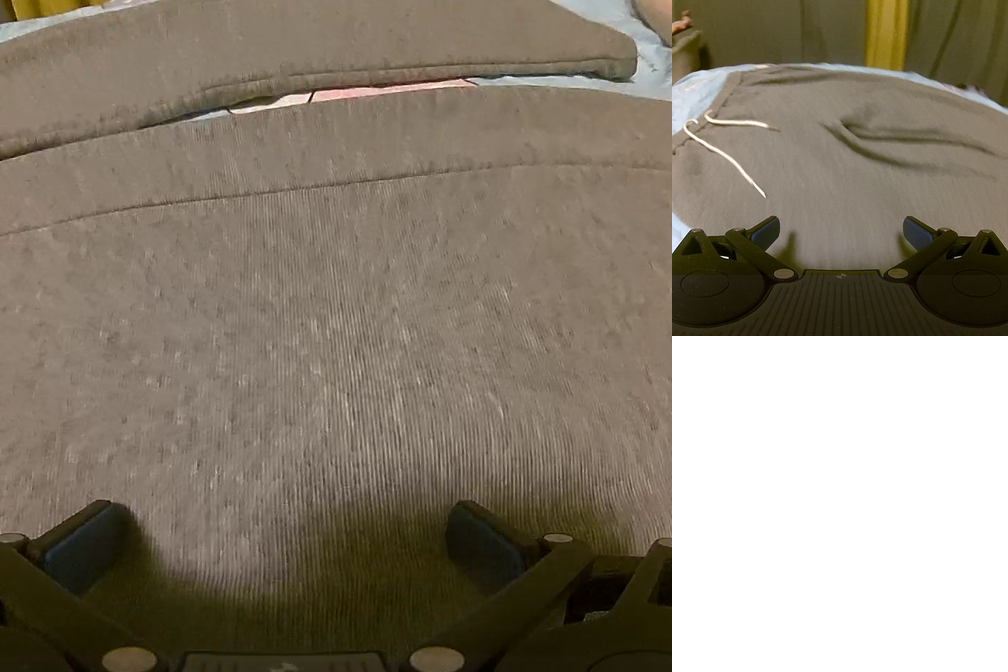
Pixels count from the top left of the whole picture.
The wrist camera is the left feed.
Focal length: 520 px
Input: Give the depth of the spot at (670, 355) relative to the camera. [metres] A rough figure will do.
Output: 0.17 metres
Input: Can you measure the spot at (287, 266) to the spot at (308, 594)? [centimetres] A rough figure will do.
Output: 11 centimetres
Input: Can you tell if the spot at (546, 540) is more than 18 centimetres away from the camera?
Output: No
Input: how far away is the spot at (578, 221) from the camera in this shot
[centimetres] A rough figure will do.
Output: 20 centimetres
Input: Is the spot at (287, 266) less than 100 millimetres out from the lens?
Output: No
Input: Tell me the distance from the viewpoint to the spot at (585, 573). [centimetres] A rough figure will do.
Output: 8 centimetres
